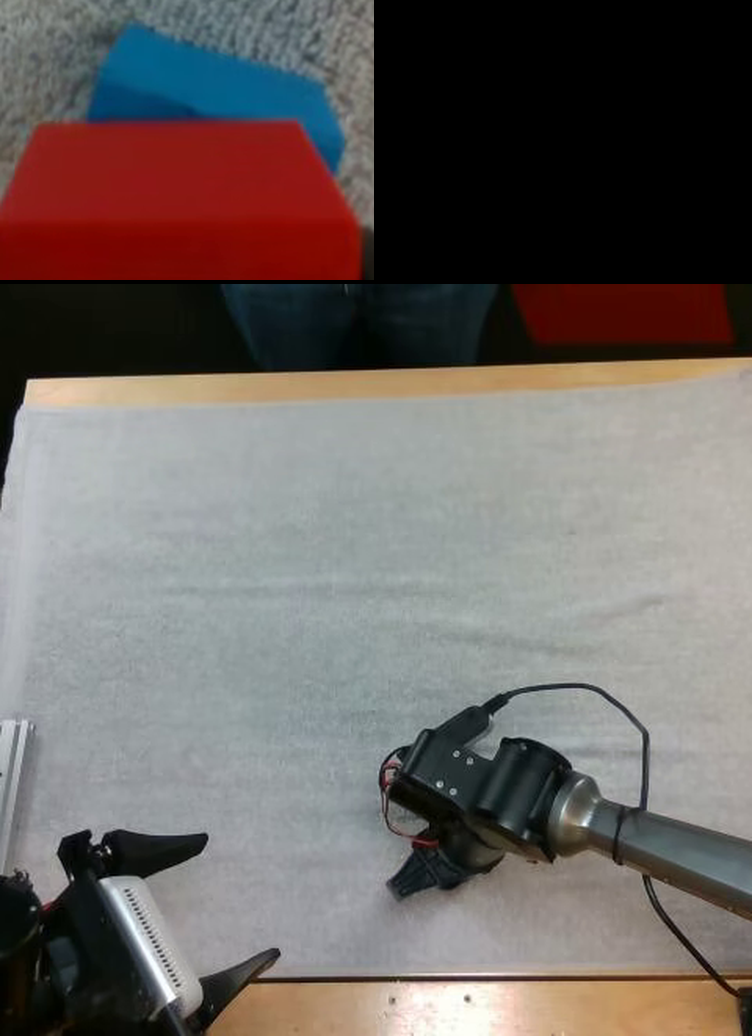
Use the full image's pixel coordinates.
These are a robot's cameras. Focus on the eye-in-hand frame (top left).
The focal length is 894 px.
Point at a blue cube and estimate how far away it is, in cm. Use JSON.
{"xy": [212, 93], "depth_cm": 15.1}
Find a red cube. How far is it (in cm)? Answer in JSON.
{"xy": [175, 279], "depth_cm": 10.2}
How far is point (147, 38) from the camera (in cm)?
17.4
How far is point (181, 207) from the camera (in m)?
0.106
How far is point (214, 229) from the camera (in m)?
0.102
